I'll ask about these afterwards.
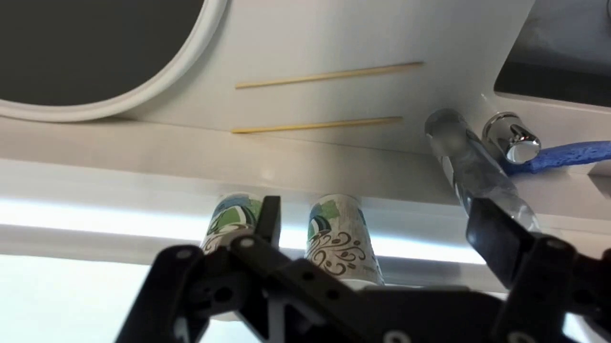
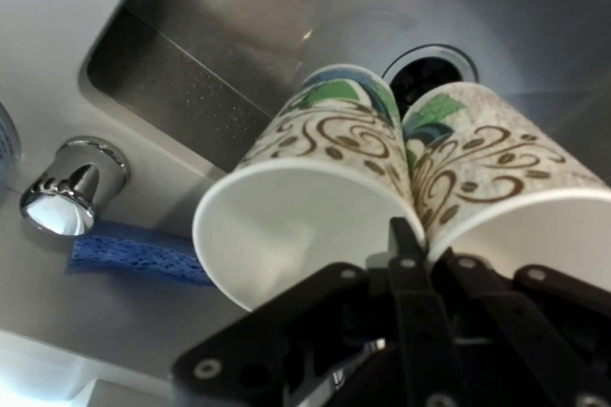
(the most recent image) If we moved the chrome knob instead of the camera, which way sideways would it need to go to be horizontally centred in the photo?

right

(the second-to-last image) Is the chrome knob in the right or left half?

right

